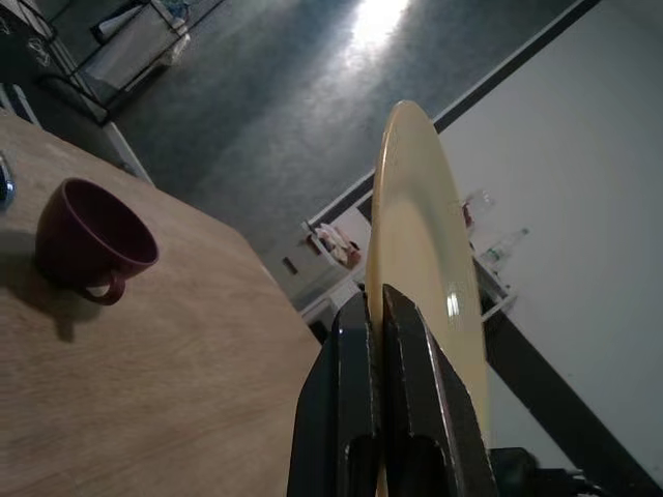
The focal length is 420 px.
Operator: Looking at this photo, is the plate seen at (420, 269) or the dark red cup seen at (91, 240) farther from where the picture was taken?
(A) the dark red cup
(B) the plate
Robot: A
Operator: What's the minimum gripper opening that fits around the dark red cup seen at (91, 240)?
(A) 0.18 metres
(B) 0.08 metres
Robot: B
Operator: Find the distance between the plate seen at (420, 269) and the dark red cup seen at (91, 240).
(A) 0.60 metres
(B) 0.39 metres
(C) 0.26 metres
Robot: C
